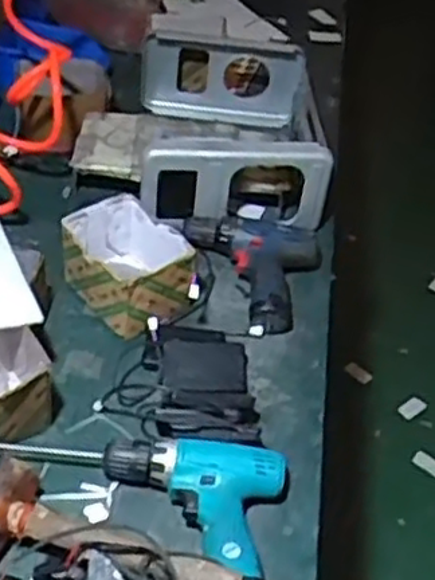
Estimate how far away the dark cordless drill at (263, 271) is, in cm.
111.4
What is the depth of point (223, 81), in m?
1.341
